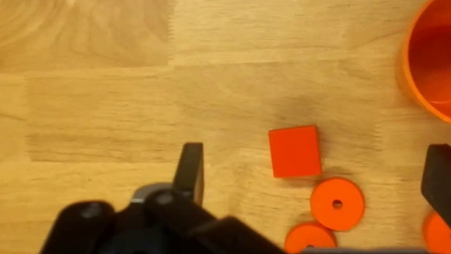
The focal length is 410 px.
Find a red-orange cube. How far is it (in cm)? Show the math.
Position in the image: (292, 141)
Edges: (292, 128), (297, 176)
Apparent size = sqrt((297 - 292)^2 + (176 - 128)^2) = 48 px
Real size ≈ 3.2 cm
Depth = focal length * real size / apparent size = 410 * 3.2 / 48 = 27.3 cm
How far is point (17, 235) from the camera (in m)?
0.351
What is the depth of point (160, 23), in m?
0.326
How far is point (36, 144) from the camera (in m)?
0.348
